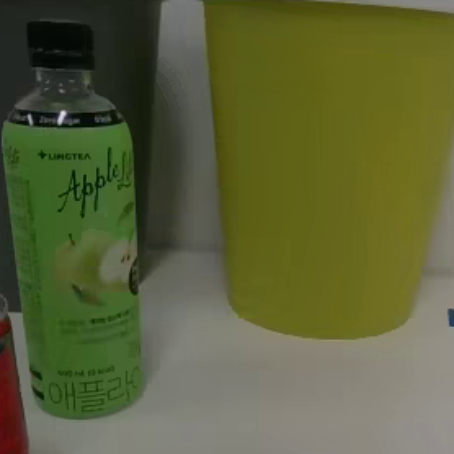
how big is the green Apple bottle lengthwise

204 millimeters.

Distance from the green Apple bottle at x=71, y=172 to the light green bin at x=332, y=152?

176 millimeters.

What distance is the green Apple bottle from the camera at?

305 millimeters.

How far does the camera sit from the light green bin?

420 millimeters.

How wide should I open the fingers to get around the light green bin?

164 millimeters.

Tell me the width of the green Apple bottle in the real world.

60 millimeters.

